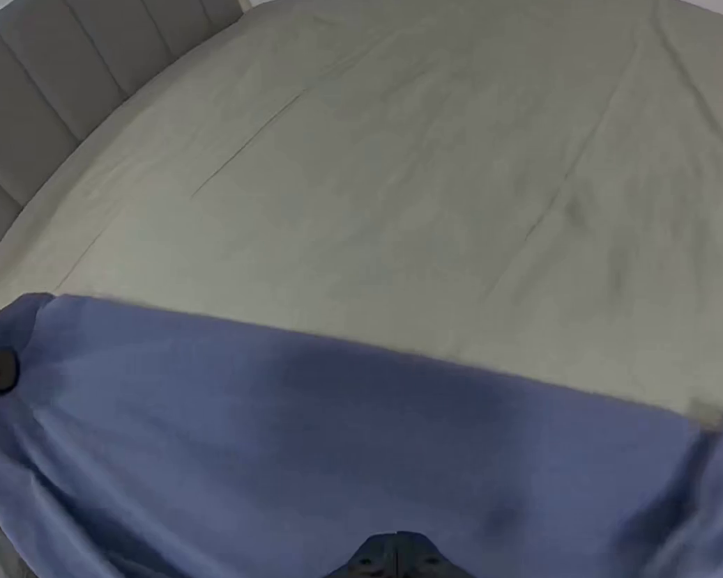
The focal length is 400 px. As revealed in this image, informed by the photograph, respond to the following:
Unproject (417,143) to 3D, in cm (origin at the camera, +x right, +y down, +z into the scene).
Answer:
(3.9, -10.8, 28.0)

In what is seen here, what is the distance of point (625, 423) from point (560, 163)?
174 millimetres

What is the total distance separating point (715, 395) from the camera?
0.418 ft

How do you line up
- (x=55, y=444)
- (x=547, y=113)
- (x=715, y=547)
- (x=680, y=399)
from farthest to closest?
1. (x=547, y=113)
2. (x=55, y=444)
3. (x=680, y=399)
4. (x=715, y=547)

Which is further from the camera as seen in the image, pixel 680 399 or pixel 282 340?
pixel 282 340

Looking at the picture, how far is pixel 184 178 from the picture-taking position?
34.9 centimetres

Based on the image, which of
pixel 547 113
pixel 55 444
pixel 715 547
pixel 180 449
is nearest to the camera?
pixel 715 547

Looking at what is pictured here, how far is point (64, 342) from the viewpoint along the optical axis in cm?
25.9

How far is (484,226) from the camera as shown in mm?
216

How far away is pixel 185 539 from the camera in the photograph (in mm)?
151

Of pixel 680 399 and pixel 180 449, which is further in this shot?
pixel 180 449

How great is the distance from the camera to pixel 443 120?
29.3 cm

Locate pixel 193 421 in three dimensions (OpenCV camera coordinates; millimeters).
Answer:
(-90, 66, 189)

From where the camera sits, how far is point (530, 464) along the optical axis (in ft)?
0.453

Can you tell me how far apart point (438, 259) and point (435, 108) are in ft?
0.551

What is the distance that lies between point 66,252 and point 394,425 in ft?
1.309

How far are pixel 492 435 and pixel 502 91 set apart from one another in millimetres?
290

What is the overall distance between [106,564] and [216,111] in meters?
0.458

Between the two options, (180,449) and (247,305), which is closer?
(180,449)

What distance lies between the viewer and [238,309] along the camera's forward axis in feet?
0.743

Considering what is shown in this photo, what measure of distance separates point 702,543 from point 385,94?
390 millimetres

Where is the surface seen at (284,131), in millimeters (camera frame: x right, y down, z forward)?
(-70, -144, 344)

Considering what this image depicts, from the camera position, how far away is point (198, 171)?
1.141 feet
